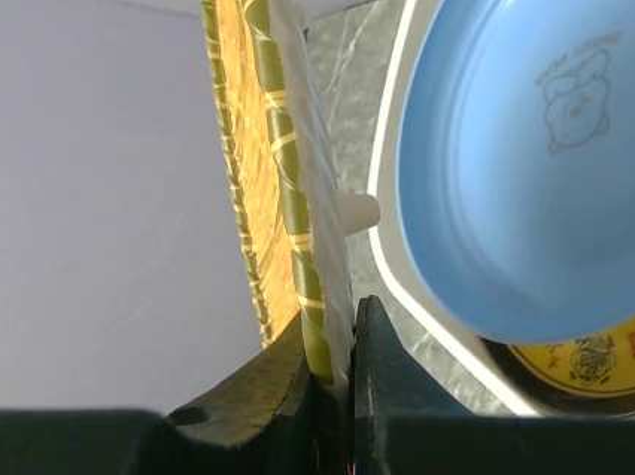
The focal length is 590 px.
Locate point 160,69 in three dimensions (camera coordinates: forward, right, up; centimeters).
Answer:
(73.4, -19.2, 20.7)

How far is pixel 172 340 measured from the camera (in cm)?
79.4

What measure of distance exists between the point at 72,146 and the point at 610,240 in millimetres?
651

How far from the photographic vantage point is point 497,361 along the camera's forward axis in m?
0.275

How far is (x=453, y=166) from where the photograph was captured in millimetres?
288

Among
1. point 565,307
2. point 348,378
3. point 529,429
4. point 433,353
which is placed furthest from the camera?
point 433,353

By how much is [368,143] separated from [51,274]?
0.418 m

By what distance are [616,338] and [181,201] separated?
2.051 feet

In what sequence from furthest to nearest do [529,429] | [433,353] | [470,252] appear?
[433,353]
[470,252]
[529,429]

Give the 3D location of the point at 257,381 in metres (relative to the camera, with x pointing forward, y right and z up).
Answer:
(0.089, -0.009, -0.022)

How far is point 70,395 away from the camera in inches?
29.83

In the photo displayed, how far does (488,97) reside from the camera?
0.900 feet

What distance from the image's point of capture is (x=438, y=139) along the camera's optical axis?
296mm

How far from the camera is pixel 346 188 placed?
631 millimetres

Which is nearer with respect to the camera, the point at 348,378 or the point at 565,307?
the point at 348,378

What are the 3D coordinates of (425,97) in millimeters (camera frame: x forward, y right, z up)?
(299, 56, 72)

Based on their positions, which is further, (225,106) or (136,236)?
(136,236)

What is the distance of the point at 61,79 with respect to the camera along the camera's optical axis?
27.36 inches

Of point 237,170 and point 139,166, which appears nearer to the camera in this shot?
point 237,170

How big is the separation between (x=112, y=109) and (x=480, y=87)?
0.553 m

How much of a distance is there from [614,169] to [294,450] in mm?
185

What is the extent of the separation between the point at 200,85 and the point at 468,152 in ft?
1.784

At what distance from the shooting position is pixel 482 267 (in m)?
0.254
